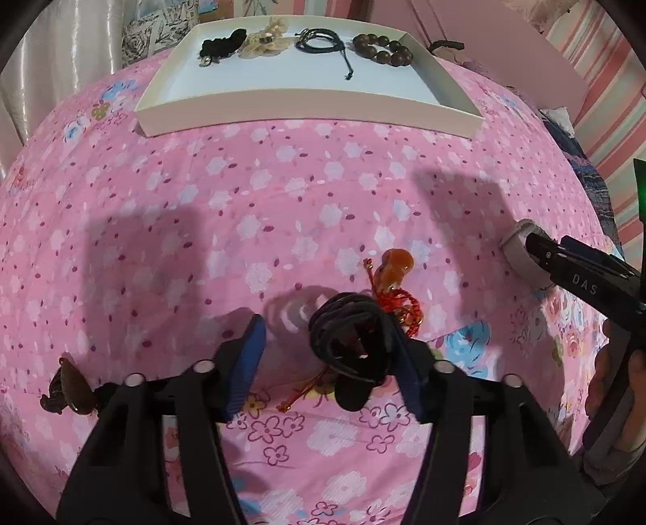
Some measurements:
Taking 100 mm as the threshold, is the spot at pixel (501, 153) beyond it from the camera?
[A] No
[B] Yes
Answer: [B]
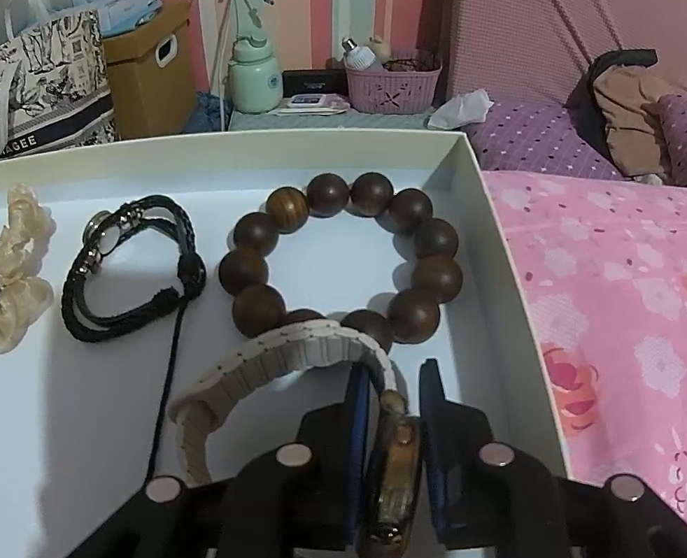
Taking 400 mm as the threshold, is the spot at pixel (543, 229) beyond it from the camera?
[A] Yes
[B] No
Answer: [B]
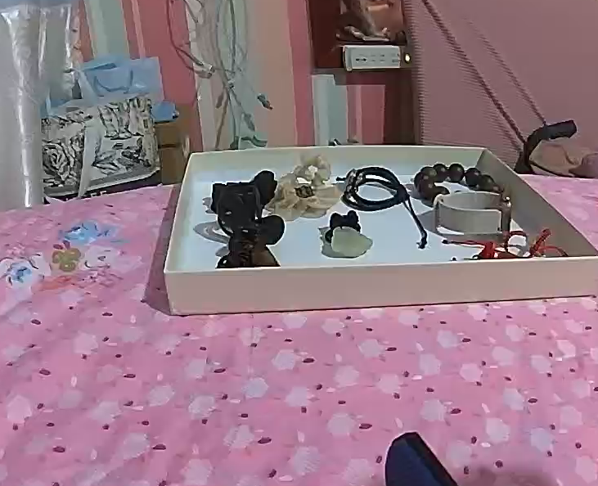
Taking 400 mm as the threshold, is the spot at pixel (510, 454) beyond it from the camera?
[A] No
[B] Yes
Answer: [A]
